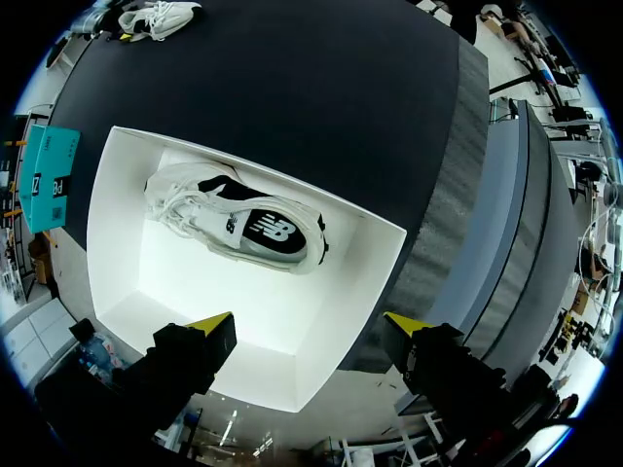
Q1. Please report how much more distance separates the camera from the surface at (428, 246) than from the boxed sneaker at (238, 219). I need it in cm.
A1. ~12.2 cm

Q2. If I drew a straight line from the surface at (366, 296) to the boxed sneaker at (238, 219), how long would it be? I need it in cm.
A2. ~16.5 cm

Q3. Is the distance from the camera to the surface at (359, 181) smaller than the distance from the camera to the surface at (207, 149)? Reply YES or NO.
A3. NO

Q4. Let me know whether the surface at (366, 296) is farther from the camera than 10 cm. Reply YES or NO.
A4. YES

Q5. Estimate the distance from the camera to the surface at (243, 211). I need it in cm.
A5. ~22.3 cm

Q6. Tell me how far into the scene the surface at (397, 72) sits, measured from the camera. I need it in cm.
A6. ~27.2 cm

